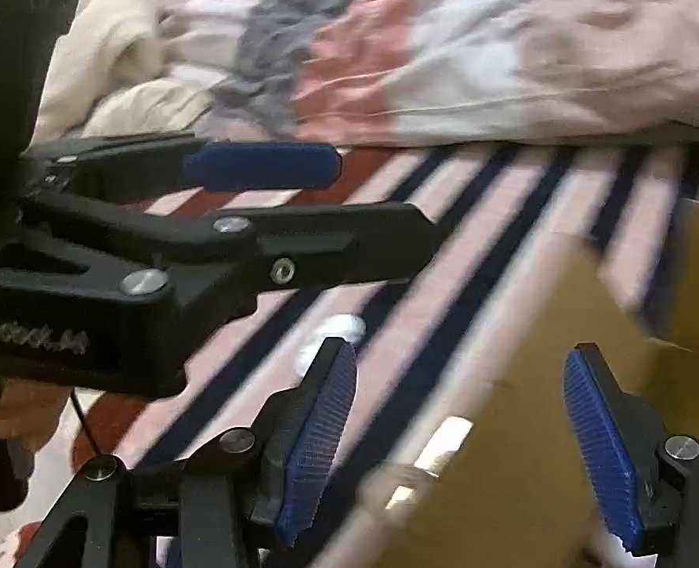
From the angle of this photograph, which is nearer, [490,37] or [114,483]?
[114,483]

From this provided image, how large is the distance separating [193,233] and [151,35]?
2.652 ft

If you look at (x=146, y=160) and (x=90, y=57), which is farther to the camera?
(x=90, y=57)

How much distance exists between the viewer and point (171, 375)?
0.088 m

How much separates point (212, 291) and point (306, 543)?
24.3 centimetres

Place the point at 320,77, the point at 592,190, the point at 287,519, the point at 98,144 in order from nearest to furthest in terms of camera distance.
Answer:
the point at 287,519
the point at 98,144
the point at 592,190
the point at 320,77

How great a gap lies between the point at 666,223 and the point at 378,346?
277mm

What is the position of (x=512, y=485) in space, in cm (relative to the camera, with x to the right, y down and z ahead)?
(5.1, 6.9, 14.6)

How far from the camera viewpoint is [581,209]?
1.343ft

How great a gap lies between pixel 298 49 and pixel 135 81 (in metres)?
0.339

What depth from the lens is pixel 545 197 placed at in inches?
17.19

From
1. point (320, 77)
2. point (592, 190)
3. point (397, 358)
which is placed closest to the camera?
point (397, 358)

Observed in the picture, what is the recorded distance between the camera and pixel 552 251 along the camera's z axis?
0.384 meters

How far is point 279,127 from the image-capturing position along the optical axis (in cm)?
64.6

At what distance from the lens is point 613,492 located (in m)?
0.074

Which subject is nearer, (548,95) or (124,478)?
(124,478)

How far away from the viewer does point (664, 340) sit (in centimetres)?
18.7

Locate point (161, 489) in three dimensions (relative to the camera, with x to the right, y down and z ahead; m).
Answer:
(-0.037, 0.039, 0.081)

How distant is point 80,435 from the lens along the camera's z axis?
39.3cm

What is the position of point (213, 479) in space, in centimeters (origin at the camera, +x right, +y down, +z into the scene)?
(-2.5, 3.4, 7.8)

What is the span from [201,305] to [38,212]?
51 millimetres

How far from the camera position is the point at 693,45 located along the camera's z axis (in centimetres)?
31.3

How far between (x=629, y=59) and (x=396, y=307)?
316 mm
